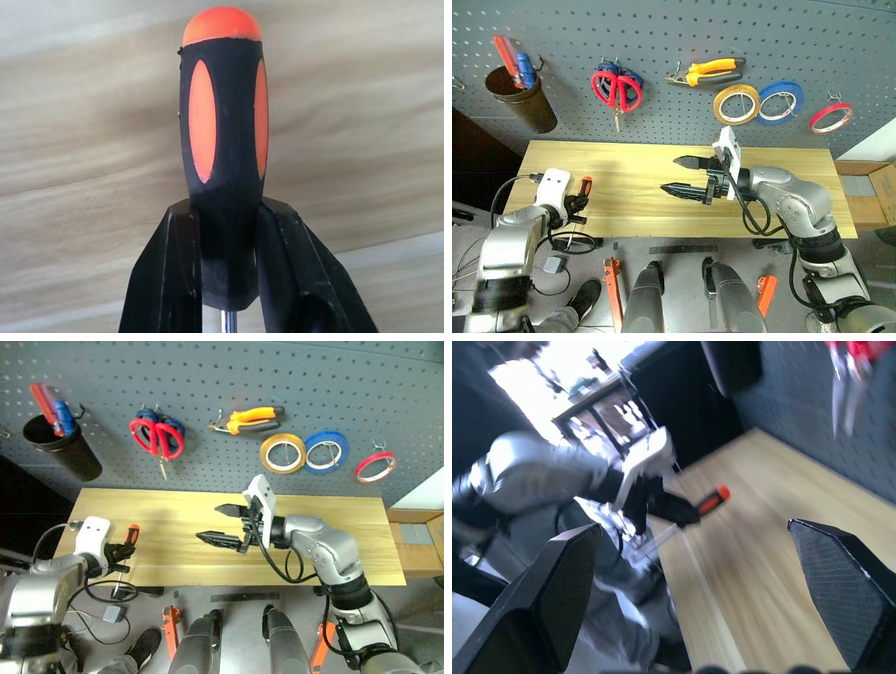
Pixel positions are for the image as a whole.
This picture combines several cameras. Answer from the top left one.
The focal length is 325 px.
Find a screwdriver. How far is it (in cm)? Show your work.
Location: (226, 155)
Endpoints: (188, 188), (262, 187)
Apparent size = √((262 − 188)² + (188 − 187)²) = 74 px
Actual size ≈ 2.0 cm
Distance = focal length × actual size / apparent size = 325 × 2.0 / 74 = 8.8 cm
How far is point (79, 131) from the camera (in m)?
0.156
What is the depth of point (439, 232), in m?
0.156
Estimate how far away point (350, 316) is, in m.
0.061
